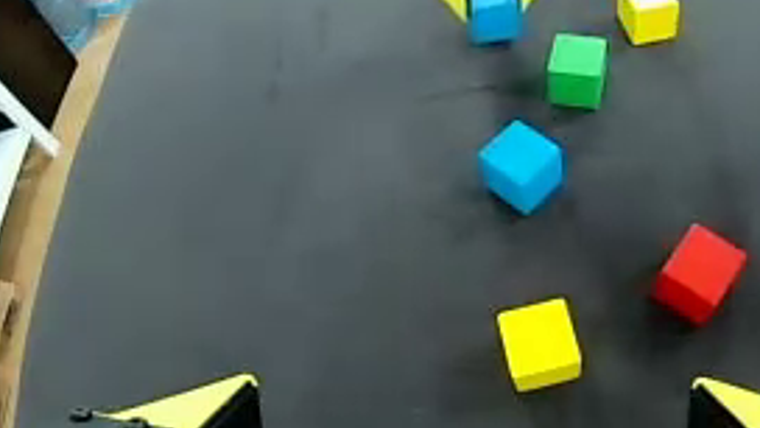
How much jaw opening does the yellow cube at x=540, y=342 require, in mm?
32 millimetres
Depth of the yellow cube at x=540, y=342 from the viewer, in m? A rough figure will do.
0.24 metres
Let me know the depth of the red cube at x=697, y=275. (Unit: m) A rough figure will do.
0.25 metres
